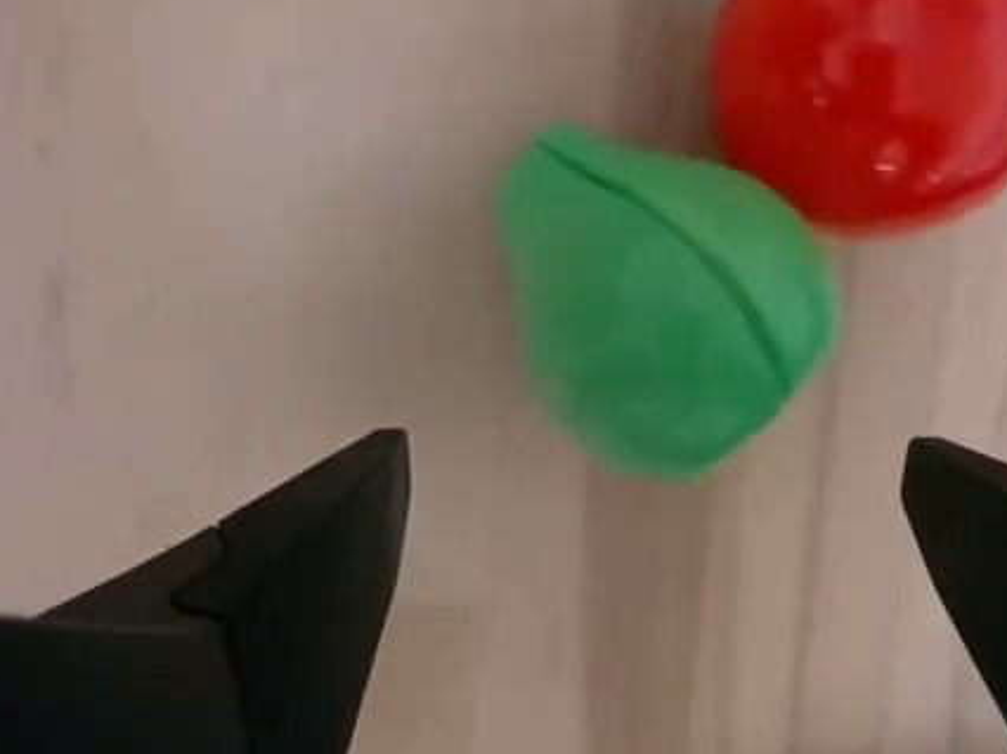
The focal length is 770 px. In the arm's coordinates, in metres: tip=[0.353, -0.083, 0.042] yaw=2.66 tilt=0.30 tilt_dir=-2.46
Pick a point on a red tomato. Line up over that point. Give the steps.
Red tomato: at (894, 27)
Spot straight below the gripper: (646, 458)
Gap right in the image ≈ 0.035 m
Gap up in the image ≈ 0.065 m
Image right, in the arm's axes = (cos(yaw), sin(yaw)) = (cos(2.66), sin(2.66)) = (-0.886, 0.463)
Image up, in the arm's axes = (-sin(yaw), cos(yaw)) = (-0.463, -0.886)
Move = gap right · image right + gap up · image up = 0.035 · (-0.886, 0.463) + 0.065 · (-0.463, -0.886) = (-0.061, -0.041) m
Target = tip + move = (0.353, -0.083) + (-0.061, -0.041) = (0.292, -0.124) m
Length of the move = √((-0.061)² + (-0.041)²) = 0.073 m
Lined up to begin with (within 0.02 m)? 0.073 ≥ 0.02, so no
